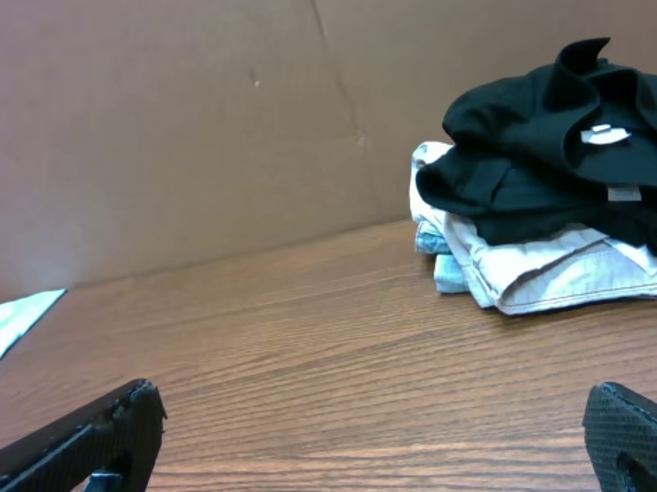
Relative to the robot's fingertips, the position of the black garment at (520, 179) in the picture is higher.
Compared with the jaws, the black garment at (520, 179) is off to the right.
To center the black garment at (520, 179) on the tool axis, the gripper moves 118 millimeters right and 36 millimeters down.
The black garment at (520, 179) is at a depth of 366 millimeters.
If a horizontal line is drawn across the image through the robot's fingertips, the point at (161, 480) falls below it.
